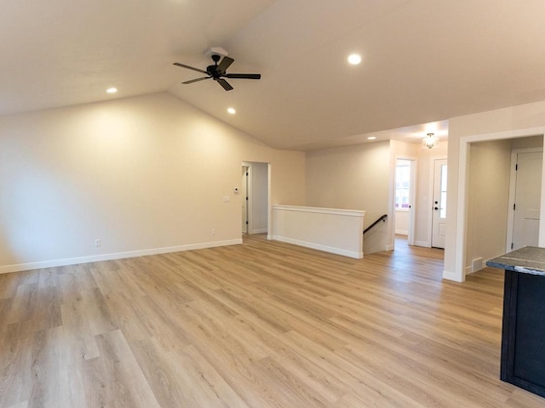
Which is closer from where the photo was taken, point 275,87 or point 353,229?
point 275,87

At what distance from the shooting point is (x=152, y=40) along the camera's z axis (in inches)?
134

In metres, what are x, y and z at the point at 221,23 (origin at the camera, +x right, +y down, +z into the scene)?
(-0.59, -2.08, 3.44)

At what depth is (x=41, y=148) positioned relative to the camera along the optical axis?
5.04 m

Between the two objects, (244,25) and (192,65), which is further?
(192,65)

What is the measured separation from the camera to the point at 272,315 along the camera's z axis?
10.8ft

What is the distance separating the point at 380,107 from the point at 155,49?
3348 mm

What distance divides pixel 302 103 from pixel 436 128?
248 cm

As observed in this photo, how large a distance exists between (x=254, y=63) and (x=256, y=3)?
52.7 inches

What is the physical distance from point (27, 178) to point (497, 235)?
830 cm

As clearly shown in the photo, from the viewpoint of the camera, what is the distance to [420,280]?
4.65 meters

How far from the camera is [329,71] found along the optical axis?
4.18 metres

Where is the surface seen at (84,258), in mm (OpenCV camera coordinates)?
(-3511, 1012, 5503)

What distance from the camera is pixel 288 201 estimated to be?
8407mm

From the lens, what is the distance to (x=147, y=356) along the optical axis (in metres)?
2.48

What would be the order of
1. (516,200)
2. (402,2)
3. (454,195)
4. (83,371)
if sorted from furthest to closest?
(516,200)
(454,195)
(402,2)
(83,371)

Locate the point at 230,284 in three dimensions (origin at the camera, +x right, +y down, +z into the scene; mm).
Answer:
(-619, 1176, 4382)

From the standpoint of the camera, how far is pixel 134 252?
6.01 m

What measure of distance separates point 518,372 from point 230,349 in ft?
7.06

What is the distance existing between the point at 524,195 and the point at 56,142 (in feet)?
27.5

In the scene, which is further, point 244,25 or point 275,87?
point 275,87

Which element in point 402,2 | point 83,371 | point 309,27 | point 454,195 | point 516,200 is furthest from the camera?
point 516,200

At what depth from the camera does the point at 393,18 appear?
3.05 m
